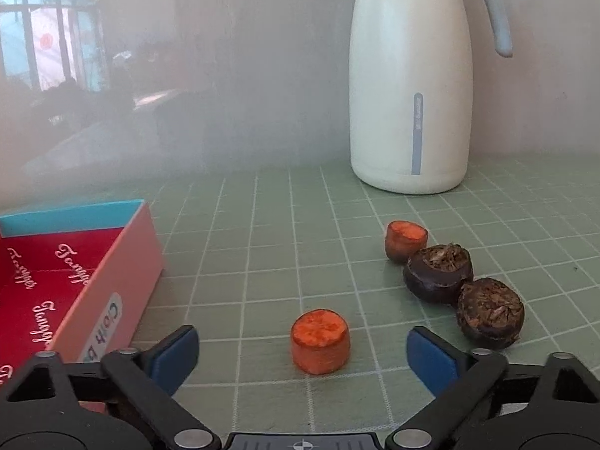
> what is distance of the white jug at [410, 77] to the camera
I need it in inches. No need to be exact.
12 in.
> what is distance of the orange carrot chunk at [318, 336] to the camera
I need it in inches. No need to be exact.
7 in.
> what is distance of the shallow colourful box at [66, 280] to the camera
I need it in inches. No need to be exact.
10 in.
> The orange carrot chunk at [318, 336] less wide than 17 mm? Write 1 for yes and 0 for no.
0
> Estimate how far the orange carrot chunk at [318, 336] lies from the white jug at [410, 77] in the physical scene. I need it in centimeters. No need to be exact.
24 cm.
